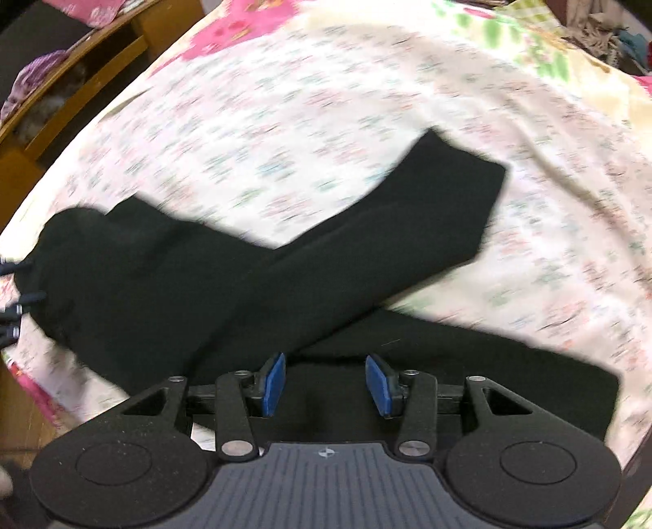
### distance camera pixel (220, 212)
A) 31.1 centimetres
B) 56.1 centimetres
A

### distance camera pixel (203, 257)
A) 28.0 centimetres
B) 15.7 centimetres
A

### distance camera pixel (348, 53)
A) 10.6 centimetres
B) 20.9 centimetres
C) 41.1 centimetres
C

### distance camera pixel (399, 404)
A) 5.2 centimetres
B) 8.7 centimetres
B

